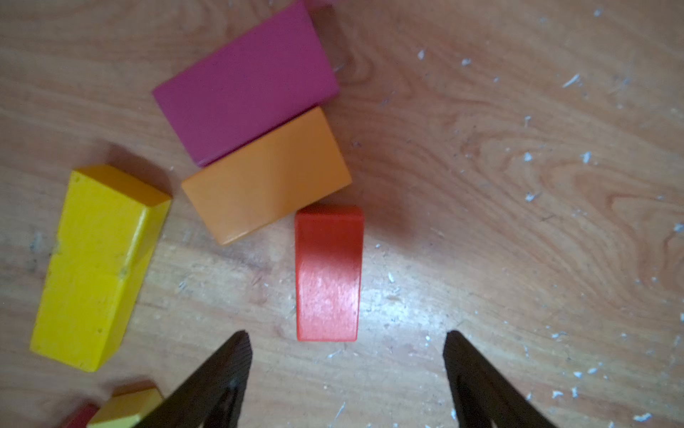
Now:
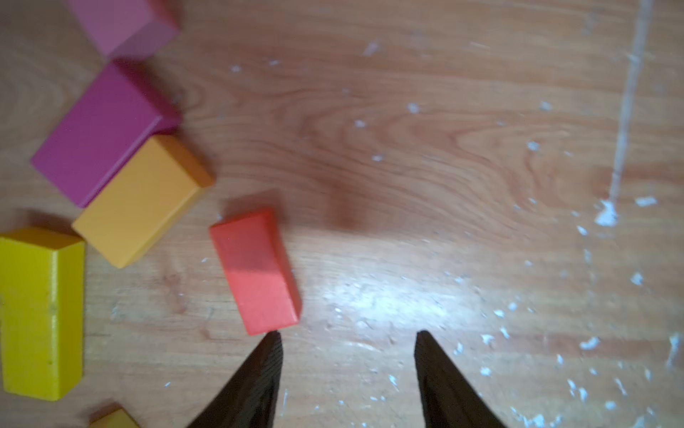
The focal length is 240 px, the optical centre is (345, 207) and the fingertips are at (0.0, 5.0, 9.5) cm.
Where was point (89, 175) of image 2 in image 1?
[225, 131]
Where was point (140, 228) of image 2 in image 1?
[262, 208]
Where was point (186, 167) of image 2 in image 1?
[340, 153]
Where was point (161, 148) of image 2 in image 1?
[326, 125]
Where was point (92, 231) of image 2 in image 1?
[202, 196]
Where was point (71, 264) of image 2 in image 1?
[154, 224]
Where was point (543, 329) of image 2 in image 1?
[609, 397]
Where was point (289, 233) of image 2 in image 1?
[409, 250]
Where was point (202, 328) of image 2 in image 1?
[277, 325]
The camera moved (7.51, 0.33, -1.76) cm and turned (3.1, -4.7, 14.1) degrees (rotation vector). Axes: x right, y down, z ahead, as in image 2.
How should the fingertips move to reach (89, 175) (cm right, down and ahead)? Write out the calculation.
In image 1: (225, 131)
Lens distortion: small
Without the rotation = (225, 131) rotated by (-3.1, 4.7, -14.1) degrees = (237, 175)
Disparity in x = 237 − 89 = 148 px
Pixels from centre = 237 − 345 = -108 px
Depth = (focal length × move right − pixels from centre × move ahead) / disparity = (240 × 7.51 − (-108) × (-1.76)) / 148 = (1802.4 − 190.08) / 148 = 1612.32 / 148 = 10.9 cm
Right of the camera = (x − centre x) × depth / focal length = (89 − 345) × 10.9 / 240 = -11.6 cm
Down from the camera = (y − centre y) × depth / focal length = (175 − 207) × 10.9 / 240 = -1.5 cm
Offset = (right, down, depth) − fingertips = (-11.6, -1.5, 10.9) − (0.0, 5.0, 9.5) = (-11.6, -6.5, 1.4) cm
Between the fingers? no
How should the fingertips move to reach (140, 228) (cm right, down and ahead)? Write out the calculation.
In image 1: (262, 208)
Lens distortion: small
Without the rotation = (262, 208) rotated by (-3.1, 4.7, -14.1) degrees = (287, 238)
Disparity in x = 287 − 140 = 147 px
Pixels from centre = 287 − 345 = -58 px
Depth = (focal length × move right − pixels from centre × move ahead) / disparity = (240 × 7.51 − (-58) × (-1.76)) / 147 = (1802.4 − 102.08) / 147 = 1700.32 / 147 = 11.6 cm
Right of the camera = (x − centre x) × depth / focal length = (140 − 345) × 11.6 / 240 = -9.9 cm
Down from the camera = (y − centre y) × depth / focal length = (228 − 207) × 11.6 / 240 = 1.0 cm
Offset = (right, down, depth) − fingertips = (-9.9, 1.0, 11.6) − (0.0, 5.0, 9.5) = (-9.9, -4.0, 2.1) cm
Between the fingers? no
